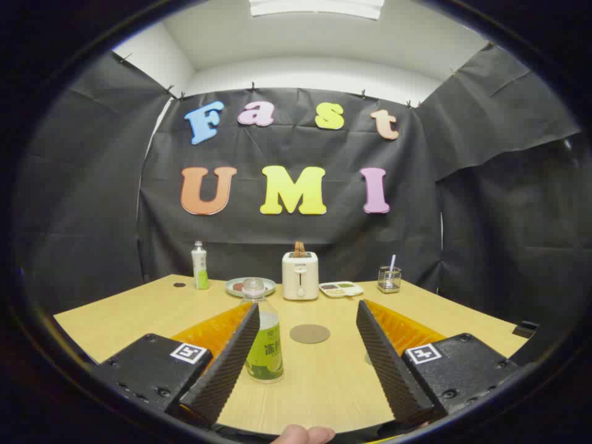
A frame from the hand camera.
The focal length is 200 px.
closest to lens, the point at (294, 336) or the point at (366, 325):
the point at (366, 325)
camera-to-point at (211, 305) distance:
51 centimeters
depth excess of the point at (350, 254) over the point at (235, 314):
84 centimeters
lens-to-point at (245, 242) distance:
92 centimeters
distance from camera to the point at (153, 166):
88 centimeters
